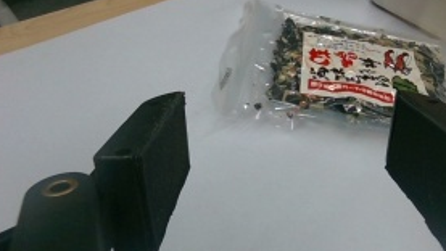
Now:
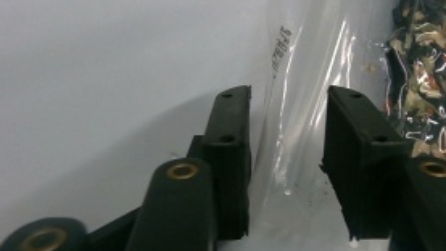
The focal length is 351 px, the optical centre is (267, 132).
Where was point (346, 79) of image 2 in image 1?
[253, 77]
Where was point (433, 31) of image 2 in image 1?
[291, 53]
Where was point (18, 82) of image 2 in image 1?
[143, 100]
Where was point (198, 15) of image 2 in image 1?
[196, 72]
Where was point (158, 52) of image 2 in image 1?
[184, 85]
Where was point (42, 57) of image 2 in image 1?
[148, 93]
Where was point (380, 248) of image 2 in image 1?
[279, 129]
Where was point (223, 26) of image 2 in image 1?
[205, 73]
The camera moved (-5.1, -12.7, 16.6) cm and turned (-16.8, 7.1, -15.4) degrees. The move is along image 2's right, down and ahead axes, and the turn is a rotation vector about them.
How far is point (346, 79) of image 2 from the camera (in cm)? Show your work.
Match in image 1: (253, 77)
Lens distortion: small
With the camera's turn undone = (253, 77) rotated by (16.8, -7.1, 15.4) degrees = (237, -45)
Shift in y = -45 - 79 = -124 px
Pixels from centre = -45 - 132 = -177 px
Depth = (focal length * move down - pixels from centre * move ahead) / shift = (351 * (-12.7) - (-177) * 16.6) / (-124) = (-4457.7 - (-2938.2)) / (-124) = -1519.5 / (-124) = 12.3 cm
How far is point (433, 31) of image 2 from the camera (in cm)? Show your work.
Match in image 1: (291, 53)
Lens distortion: small
With the camera's turn undone = (291, 53) rotated by (16.8, -7.1, 15.4) degrees = (285, -60)
Shift in x = 285 - 433 = -148 px
Pixels from centre = 285 - 267 = 18 px
Depth = (focal length * move right - pixels from centre * move ahead) / shift = (351 * (-5.1) - 18 * 16.6) / (-148) = (-1790.1 - 298.8) / (-148) = -2088.9 / (-148) = 14.1 cm
